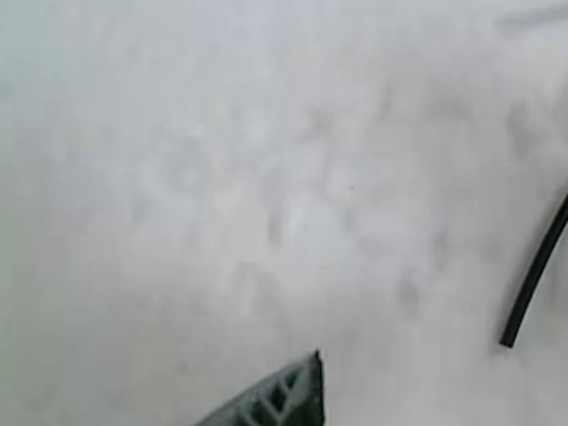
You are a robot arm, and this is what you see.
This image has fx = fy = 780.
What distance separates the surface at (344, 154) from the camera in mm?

193 millimeters

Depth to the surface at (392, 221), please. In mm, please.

185 millimeters

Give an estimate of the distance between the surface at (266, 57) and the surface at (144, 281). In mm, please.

66 millimeters

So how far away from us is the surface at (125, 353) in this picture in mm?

184 millimeters

